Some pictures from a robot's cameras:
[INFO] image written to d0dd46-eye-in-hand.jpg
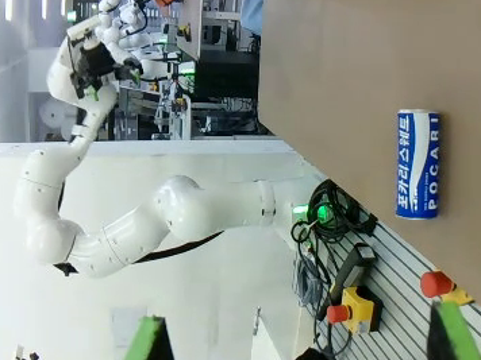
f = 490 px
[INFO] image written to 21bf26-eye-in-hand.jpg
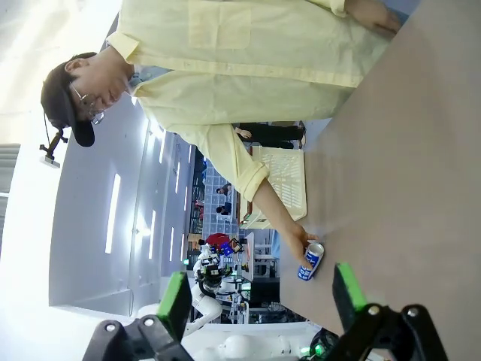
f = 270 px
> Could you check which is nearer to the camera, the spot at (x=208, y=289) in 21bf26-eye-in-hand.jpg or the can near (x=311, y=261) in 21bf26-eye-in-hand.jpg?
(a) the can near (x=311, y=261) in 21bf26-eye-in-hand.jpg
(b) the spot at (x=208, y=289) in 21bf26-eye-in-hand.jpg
(a)
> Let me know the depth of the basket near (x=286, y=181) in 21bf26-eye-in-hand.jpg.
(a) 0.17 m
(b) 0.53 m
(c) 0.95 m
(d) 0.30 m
(c)
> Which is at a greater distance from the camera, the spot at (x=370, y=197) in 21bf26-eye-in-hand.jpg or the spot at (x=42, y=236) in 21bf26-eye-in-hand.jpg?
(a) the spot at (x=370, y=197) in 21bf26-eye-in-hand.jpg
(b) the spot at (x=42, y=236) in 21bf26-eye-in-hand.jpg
(b)
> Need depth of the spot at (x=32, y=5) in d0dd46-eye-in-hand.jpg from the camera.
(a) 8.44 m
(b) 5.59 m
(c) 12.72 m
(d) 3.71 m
(b)
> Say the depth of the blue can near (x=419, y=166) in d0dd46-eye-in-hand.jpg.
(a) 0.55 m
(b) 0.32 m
(a)
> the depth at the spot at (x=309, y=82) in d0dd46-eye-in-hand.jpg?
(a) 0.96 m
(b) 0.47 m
(a)
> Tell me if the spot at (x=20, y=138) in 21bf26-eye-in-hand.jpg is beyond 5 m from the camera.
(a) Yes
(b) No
(b)
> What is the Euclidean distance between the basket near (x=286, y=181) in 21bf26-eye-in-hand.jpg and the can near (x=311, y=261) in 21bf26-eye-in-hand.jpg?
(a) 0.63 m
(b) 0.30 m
(b)
